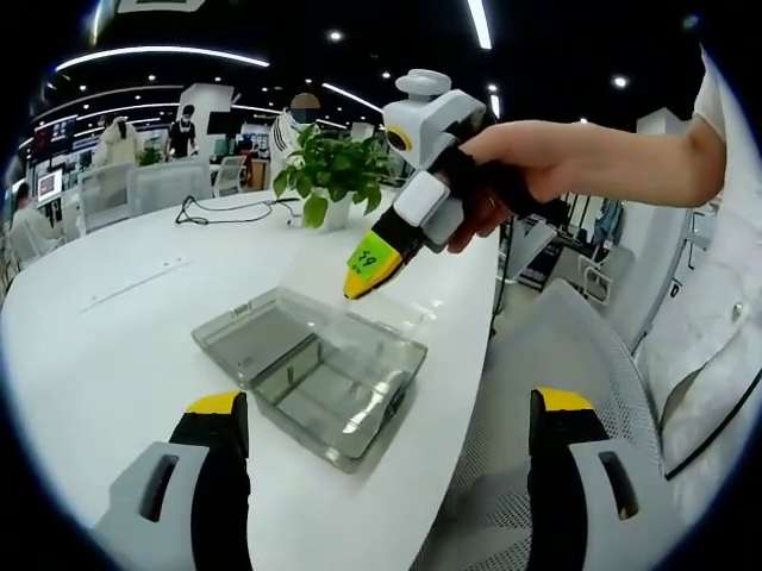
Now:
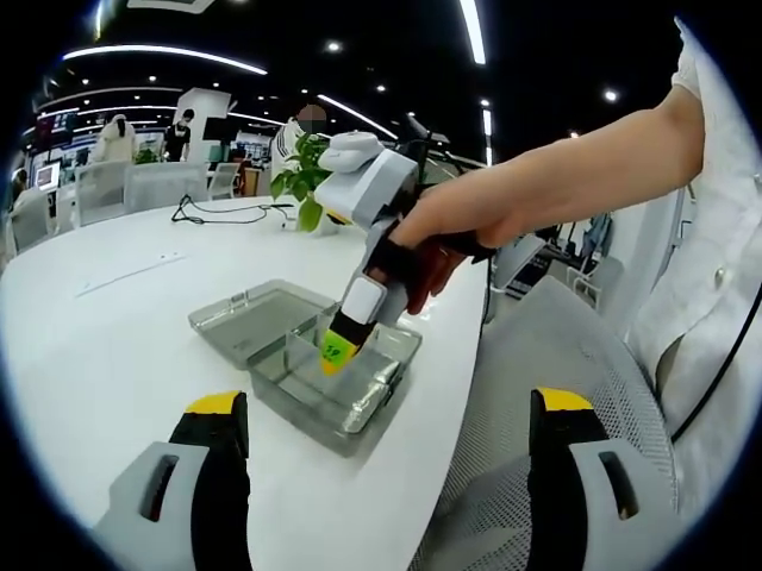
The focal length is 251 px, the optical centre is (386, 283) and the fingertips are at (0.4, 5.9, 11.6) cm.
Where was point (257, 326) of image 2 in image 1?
[261, 340]
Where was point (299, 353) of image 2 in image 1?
[303, 368]
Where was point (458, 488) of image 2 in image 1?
[464, 487]
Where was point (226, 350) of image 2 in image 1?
[230, 367]
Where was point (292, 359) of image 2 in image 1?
[296, 375]
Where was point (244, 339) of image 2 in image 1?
[248, 356]
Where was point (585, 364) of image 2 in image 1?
[592, 378]
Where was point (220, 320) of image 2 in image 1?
[224, 333]
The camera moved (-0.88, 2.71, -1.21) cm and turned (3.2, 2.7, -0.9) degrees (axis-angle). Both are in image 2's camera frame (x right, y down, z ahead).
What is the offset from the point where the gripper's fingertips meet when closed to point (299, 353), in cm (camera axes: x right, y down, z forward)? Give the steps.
Same point in image 1: (303, 368)
Lens distortion: too large to triangulate
Estimated depth ≈ 23.2 cm
Right of the camera ≈ -8.6 cm
Down from the camera ≈ 7.0 cm
From the fingertips = (right, down, depth) - fingertips = (-8.6, 7.0, 23.2) - (0.4, 5.9, 11.6) = (-9.0, 1.1, 11.6) cm
Between the fingers? no
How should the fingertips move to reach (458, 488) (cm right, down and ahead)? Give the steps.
Same point in image 1: (464, 487)
Lens distortion: too large to triangulate
Estimated depth ≈ 16.1 cm
Right of the camera ≈ 6.5 cm
Down from the camera ≈ 18.3 cm
From the fingertips = (right, down, depth) - fingertips = (6.5, 18.3, 16.1) - (0.4, 5.9, 11.6) = (6.1, 12.4, 4.5) cm
Between the fingers? no
